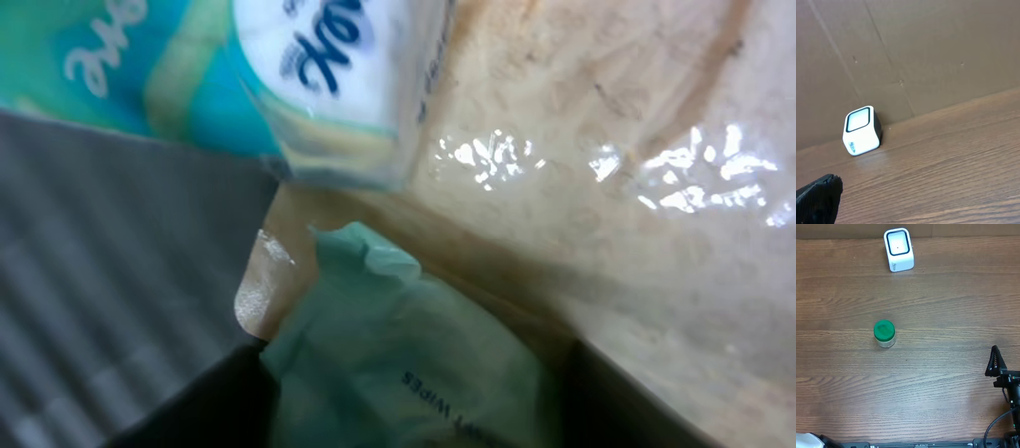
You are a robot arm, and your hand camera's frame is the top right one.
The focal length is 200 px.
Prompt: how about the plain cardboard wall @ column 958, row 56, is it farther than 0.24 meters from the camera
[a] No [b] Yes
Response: b

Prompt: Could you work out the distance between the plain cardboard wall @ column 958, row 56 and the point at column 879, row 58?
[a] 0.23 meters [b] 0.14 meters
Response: a

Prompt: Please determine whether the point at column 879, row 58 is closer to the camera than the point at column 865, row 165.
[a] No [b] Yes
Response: a

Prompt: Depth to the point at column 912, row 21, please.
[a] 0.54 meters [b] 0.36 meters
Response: a

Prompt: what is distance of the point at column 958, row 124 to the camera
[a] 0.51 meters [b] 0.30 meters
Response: a

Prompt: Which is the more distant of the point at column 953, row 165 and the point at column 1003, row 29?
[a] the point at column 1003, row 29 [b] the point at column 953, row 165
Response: a

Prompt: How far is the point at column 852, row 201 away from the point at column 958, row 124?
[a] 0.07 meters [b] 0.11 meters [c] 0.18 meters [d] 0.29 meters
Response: d

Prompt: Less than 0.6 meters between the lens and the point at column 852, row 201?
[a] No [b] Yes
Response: b

